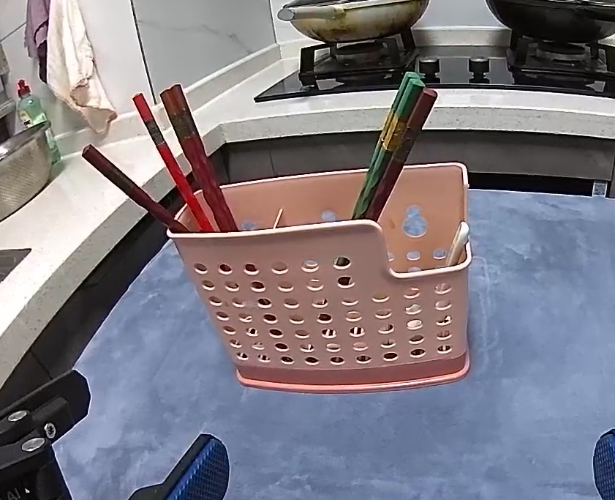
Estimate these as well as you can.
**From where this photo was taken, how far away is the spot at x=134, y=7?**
728 mm

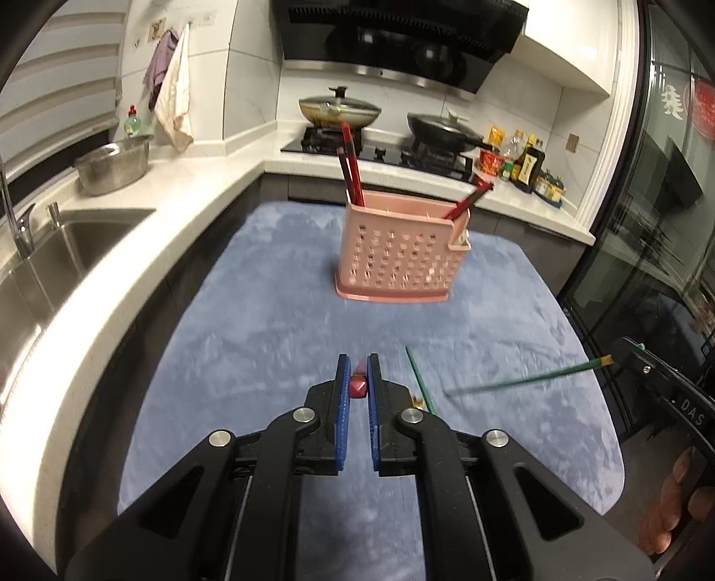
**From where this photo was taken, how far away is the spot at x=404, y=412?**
76 mm

